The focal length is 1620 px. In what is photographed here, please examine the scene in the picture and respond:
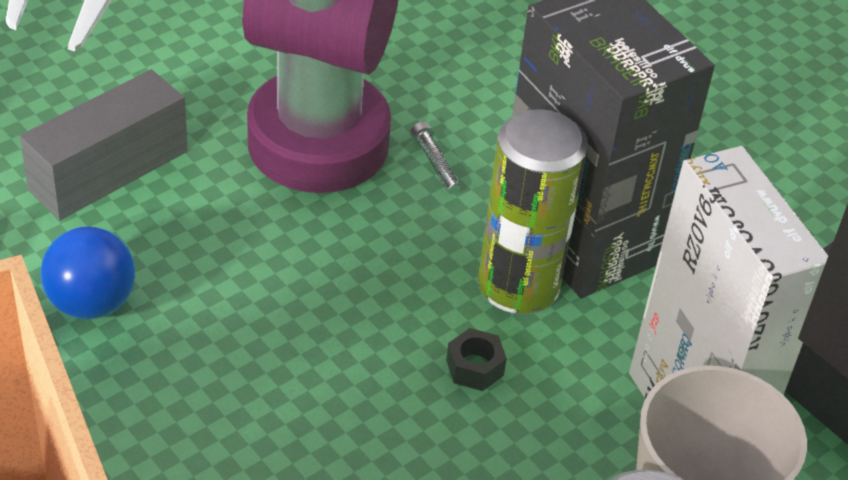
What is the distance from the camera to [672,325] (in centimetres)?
93.1

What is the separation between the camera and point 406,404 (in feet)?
3.197

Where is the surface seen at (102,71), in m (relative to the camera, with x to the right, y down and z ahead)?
(-0.230, -0.121, 1.162)

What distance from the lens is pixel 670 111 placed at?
0.953 meters

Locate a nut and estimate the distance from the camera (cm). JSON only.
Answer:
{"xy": [481, 348], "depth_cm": 99.9}

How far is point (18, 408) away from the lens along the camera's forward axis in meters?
0.804

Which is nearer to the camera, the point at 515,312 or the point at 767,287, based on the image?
the point at 767,287

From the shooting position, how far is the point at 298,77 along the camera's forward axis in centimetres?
104.5

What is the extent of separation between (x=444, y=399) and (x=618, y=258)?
5.92 inches

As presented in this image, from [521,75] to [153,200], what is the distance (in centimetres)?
26.1

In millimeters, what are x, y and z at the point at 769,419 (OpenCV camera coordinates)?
(184, 96, 864)

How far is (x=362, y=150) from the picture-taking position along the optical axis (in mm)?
1076

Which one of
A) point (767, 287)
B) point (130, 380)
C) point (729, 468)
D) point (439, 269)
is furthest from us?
point (439, 269)

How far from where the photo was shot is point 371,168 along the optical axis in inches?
43.08

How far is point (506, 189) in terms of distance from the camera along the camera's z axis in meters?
0.956

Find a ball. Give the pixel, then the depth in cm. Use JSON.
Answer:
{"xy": [87, 272], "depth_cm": 96.3}

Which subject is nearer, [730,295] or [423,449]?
[730,295]

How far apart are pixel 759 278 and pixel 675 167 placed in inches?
7.25

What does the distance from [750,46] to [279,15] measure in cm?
40.9
